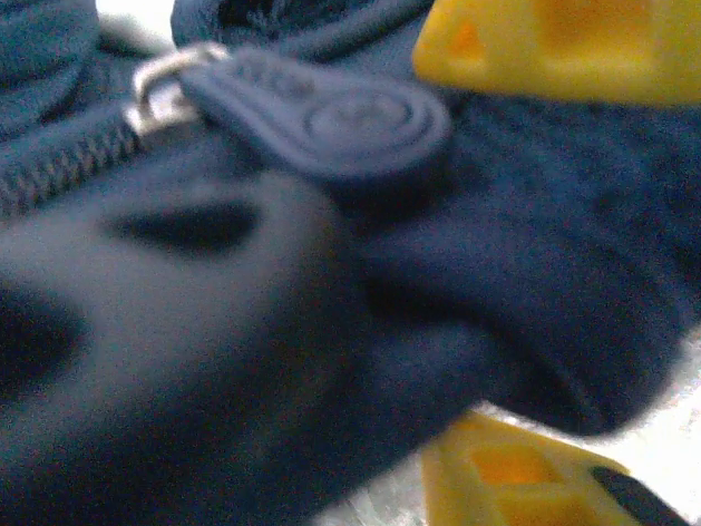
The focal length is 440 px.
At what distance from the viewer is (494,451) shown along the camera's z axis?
70mm

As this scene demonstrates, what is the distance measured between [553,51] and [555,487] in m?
0.054

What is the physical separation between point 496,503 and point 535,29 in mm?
56

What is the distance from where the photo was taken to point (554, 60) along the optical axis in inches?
1.71

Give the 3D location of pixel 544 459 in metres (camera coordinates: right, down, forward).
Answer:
(0.030, 0.030, 0.066)

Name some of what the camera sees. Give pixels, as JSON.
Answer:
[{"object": "student bag", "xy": [217, 330]}]

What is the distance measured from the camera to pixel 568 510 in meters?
0.057

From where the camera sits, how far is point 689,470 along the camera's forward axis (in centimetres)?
17.7

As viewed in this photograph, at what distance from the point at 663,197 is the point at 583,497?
0.128ft

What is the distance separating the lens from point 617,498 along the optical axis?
0.055 metres

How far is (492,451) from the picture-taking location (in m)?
0.070

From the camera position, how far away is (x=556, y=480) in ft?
0.198

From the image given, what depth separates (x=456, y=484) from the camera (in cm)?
6.0

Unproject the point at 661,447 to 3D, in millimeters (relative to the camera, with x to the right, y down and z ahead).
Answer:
(131, 78, 181)
